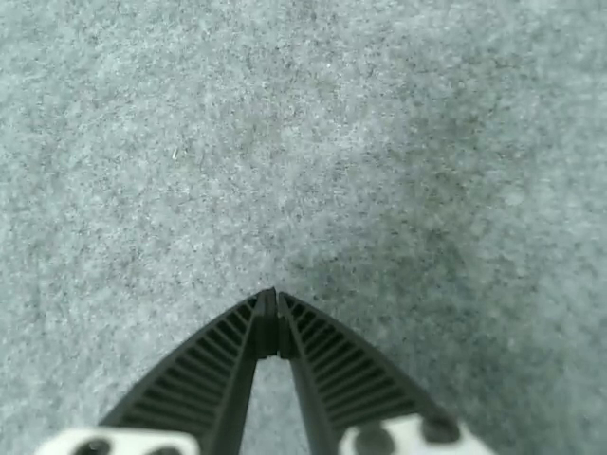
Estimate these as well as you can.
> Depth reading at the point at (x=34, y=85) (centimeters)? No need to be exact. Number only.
19
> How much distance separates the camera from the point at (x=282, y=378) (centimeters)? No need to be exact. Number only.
16
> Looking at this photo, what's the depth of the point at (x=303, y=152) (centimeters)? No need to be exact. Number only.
17
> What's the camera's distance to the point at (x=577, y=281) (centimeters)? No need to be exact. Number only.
16
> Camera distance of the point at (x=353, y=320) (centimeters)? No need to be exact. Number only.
16
